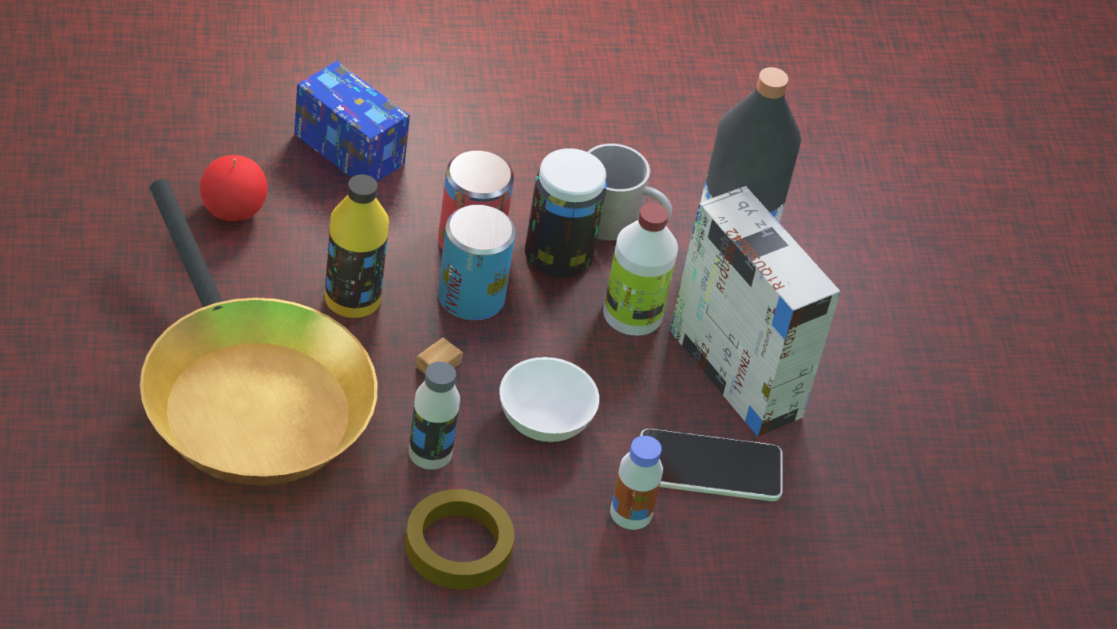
The block @ (439, 354) is at a depth of 2.59 metres.
The z-distance from the camera to the jar @ (566, 213) is 2.63 metres.
Going straight from the block @ (439, 354) to the bottle @ (641, 273) covers 0.23 metres.
In the real scene, pixel (298, 322) and the jar @ (566, 213) are separated by 0.31 metres, point to point.
Along the camera's viewing axis, the pan @ (253, 378) is 2.56 metres out.
The depth of the bottle @ (641, 273) is 2.60 metres.
From the lens, pixel (481, 192) is about 2.63 metres away.
